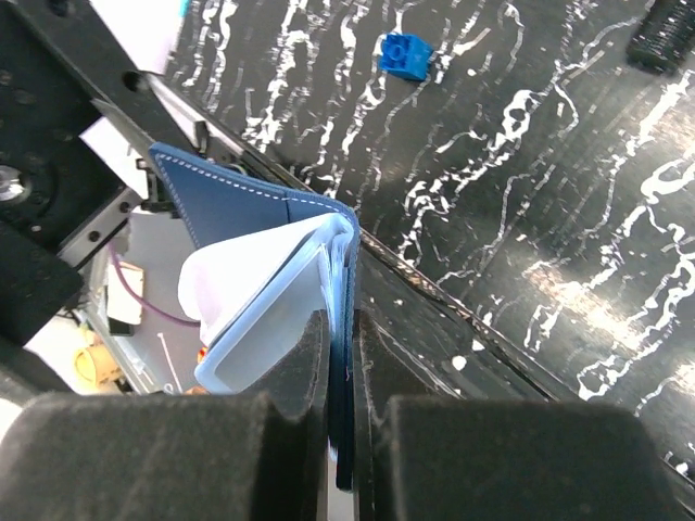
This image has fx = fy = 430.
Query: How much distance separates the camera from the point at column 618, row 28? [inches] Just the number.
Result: 13.1
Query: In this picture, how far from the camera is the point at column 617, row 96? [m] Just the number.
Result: 0.338
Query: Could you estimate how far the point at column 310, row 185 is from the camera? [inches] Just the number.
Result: 21.2
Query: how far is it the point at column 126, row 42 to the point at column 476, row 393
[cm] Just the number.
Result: 73.1
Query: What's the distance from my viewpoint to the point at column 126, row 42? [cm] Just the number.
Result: 67.6
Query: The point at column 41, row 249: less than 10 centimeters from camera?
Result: no
